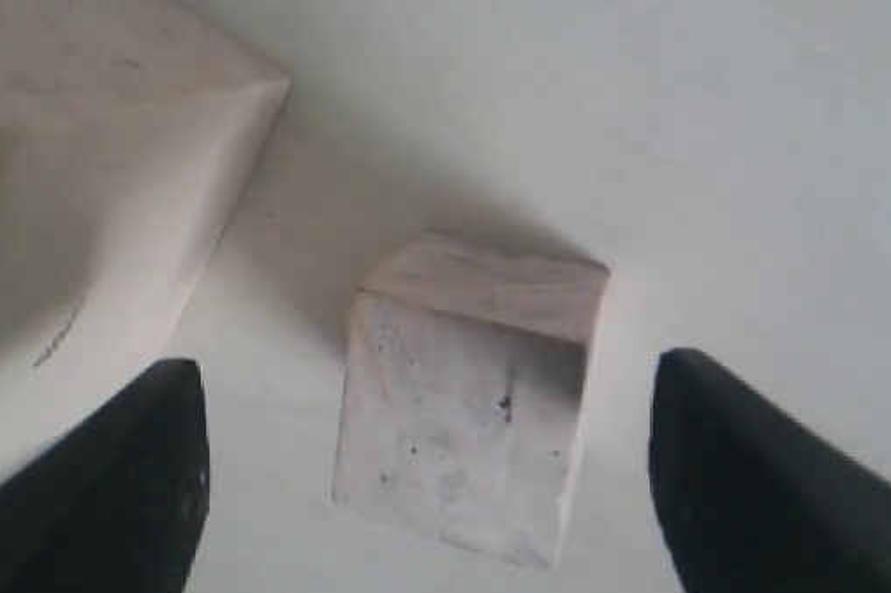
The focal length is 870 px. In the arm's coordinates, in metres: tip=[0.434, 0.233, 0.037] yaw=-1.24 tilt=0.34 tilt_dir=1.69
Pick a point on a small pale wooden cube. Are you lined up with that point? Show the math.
Small pale wooden cube: pixel (469, 335)
Going straight down, the gripper lands at: (462, 362)
Gap right in the picture ≈ 0.000 m
Gap up in the picture ≈ 0.004 m
Picture right, in the arm's axes = (cos(yaw), sin(yaw)) = (cos(-1.24), sin(-1.24)) = (0.325, -0.946)
Picture up, in the arm's axes = (-sin(yaw), cos(yaw)) = (0.946, 0.325)
Move = gap right × picture right + gap up × picture up = 0.000 × (0.325, -0.946) + 0.004 × (0.946, 0.325) = (0.004, 0.001) m
Target = tip + move = (0.434, 0.233) + (0.004, 0.001) = (0.438, 0.234) m
Distance to move = √(0.004² + 0.001²) = 0.004 m
Lined up (within 0.02 m)? 0.004 < 0.02, so yes
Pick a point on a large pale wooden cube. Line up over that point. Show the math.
Large pale wooden cube: pixel (62, 127)
Going straight down, the gripper lands at: (462, 362)
Gap right in the picture ≈ -0.050 m
Gap up in the picture ≈ 0.038 m
Picture right, in the arm's axes = (cos(yaw), sin(yaw)) = (cos(-1.24), sin(-1.24)) = (0.325, -0.946)
Picture up, in the arm's axes = (-sin(yaw), cos(yaw)) = (0.946, 0.325)
Move = gap right × picture right + gap up × picture up = -0.050 × (0.325, -0.946) + 0.038 × (0.946, 0.325) = (0.020, 0.060) m
Target = tip + move = (0.434, 0.233) + (0.020, 0.060) = (0.454, 0.293) m
Distance to move = √(0.020² + 0.060²) = 0.063 m
Lined up before the move (within 0.02 m)? 0.063 ≥ 0.02, so no
